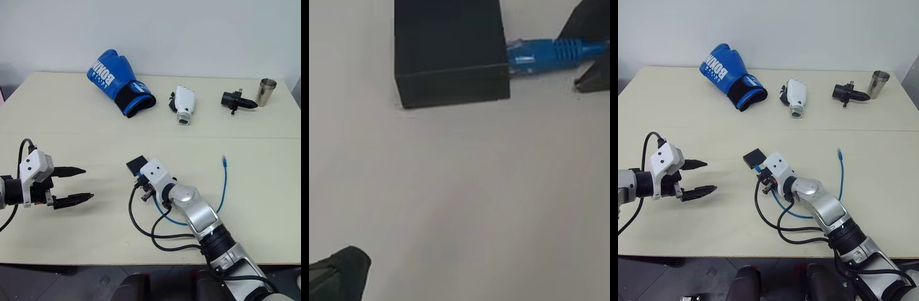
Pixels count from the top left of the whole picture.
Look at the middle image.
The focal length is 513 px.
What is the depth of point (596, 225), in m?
0.177
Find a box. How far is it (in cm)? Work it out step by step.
Position in the image: (451, 40)
Opposite edges: (394, 48), (504, 36)
Size in the image = √((504 - 394)² + (48 - 36)²) = 111 px
True size ≈ 4.4 cm
Distance = focal length × true size / size in the image = 513 × 4.4 / 111 = 20.3 cm
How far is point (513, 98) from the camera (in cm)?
20.6
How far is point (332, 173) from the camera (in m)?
0.193
